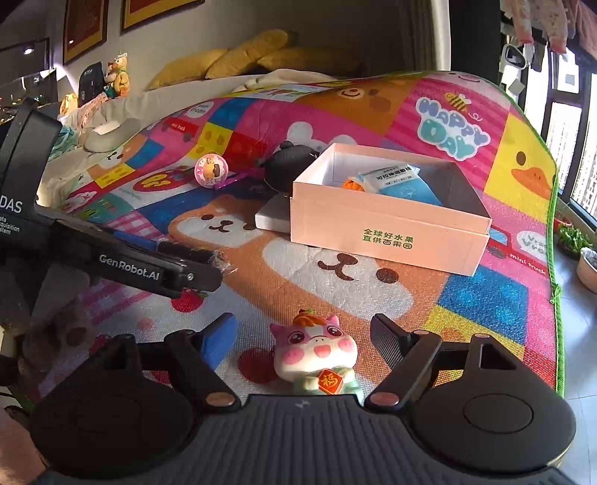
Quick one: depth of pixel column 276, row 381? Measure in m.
Approximately 0.162 meters

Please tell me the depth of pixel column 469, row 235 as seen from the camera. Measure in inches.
Approximately 8.9 inches

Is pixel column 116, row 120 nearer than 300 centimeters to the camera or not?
Yes

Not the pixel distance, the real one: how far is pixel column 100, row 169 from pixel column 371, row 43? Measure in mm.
Approximately 1151 millimeters

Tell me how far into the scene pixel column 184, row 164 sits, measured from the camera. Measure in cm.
Approximately 53.6 centimeters

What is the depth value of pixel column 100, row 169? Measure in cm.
Approximately 58.9 centimeters

